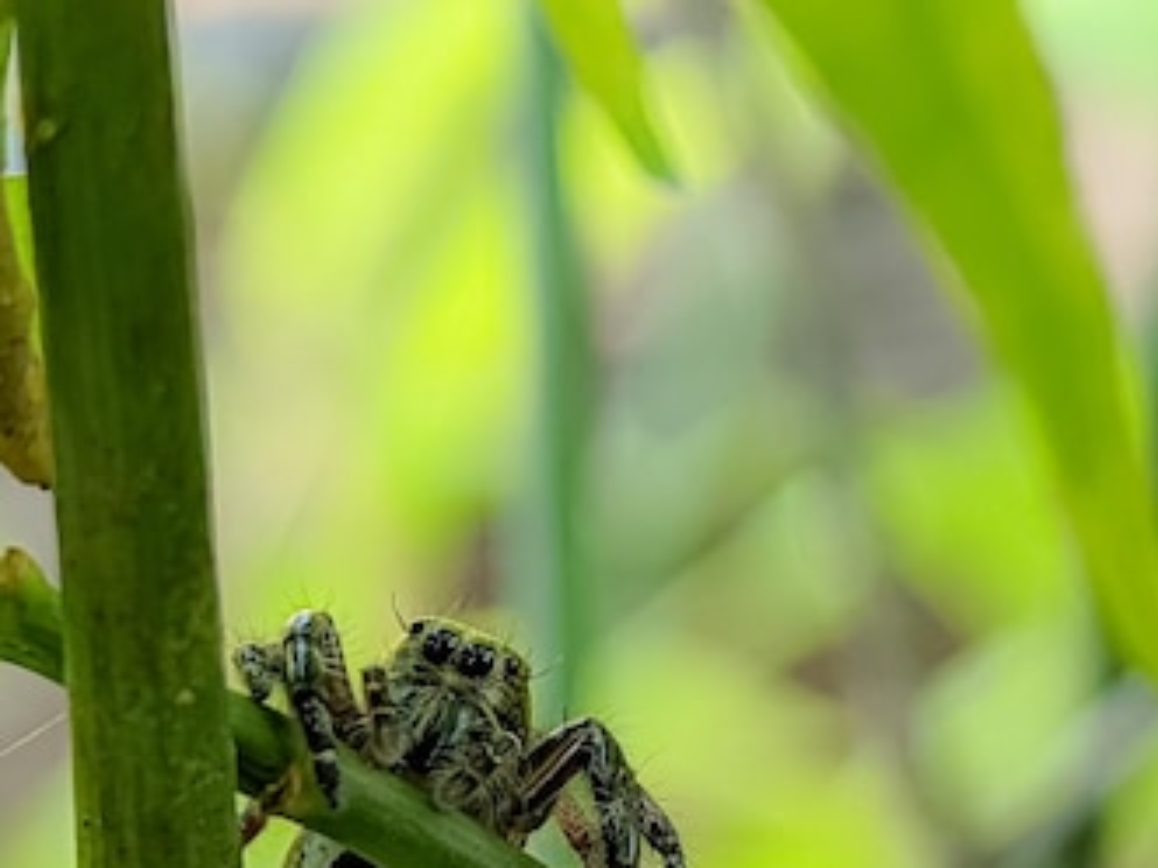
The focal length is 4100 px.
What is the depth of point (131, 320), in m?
0.07
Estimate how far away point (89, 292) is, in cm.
7.5
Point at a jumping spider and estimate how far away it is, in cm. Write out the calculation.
Position in the image: (460, 768)
Edges: (246, 806), (659, 806)
Span in the image = 659 - 246 = 413 px
Real span ≈ 1.0 cm
Distance = focal length · real span / span in the image = 4100 · 1.0 / 413 = 9.9 cm
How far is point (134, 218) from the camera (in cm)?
7.4
